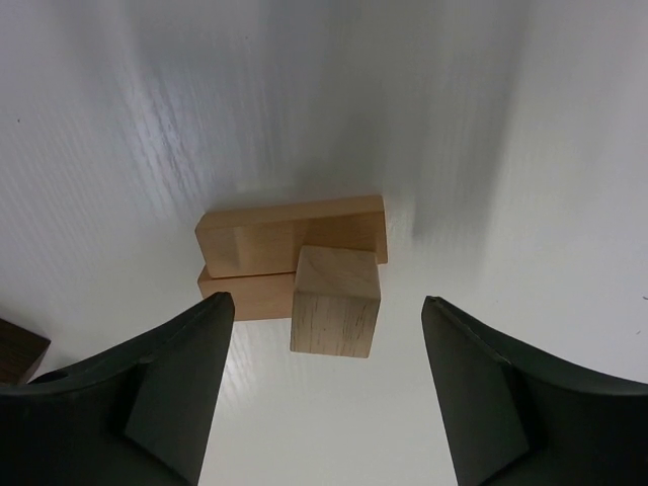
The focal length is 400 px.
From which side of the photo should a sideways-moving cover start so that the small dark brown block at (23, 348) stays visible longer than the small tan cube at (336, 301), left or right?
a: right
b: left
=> a
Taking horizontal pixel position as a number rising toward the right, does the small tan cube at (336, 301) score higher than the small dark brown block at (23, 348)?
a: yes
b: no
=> a
